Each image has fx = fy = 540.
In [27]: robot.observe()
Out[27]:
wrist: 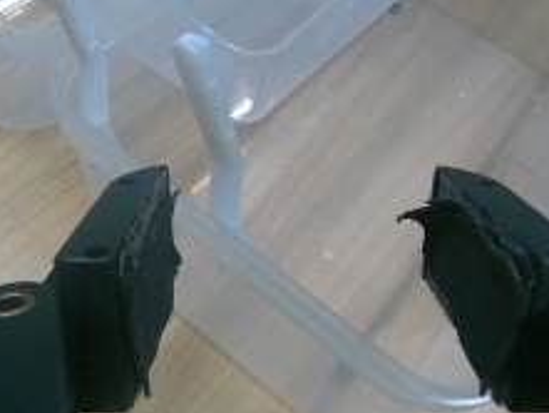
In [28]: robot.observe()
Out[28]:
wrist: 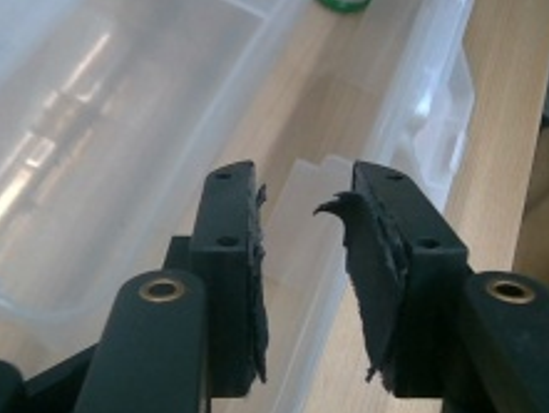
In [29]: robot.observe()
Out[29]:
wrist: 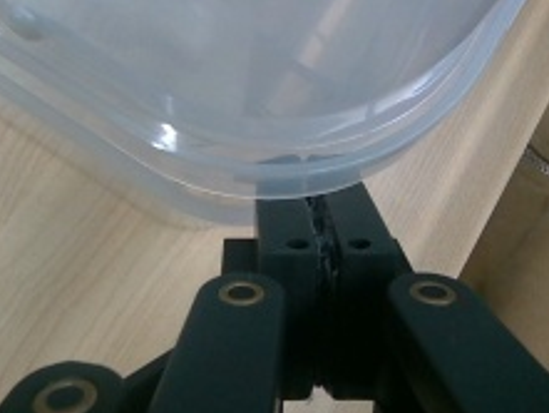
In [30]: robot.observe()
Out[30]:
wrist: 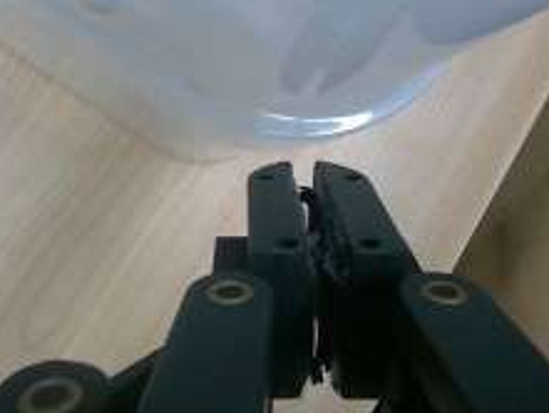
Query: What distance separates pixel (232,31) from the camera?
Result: approximately 205mm
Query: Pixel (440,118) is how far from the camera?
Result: approximately 230mm
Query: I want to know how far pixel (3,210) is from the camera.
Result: approximately 185mm
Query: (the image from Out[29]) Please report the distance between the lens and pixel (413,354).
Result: approximately 68mm
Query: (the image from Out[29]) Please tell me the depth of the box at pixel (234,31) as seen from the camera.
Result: approximately 234mm
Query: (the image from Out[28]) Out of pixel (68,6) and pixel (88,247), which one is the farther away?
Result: pixel (68,6)
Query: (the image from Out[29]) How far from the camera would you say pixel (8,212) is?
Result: approximately 202mm
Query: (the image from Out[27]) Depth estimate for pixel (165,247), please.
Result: approximately 102mm
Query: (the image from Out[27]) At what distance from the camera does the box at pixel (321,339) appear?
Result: approximately 159mm
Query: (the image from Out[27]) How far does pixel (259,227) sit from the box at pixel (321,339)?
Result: approximately 131mm
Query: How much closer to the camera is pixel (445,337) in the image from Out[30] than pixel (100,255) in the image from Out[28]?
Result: 161mm
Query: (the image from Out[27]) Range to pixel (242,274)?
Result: approximately 165mm
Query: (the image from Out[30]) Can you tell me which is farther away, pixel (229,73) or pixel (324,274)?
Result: pixel (229,73)
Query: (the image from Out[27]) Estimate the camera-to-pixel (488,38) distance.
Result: approximately 403mm
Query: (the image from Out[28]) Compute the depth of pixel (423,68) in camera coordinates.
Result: approximately 174mm
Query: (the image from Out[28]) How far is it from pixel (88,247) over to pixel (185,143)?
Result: approximately 68mm
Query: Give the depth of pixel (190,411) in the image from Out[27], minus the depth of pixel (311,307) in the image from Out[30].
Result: 143mm
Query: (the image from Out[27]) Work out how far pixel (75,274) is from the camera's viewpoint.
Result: approximately 77mm
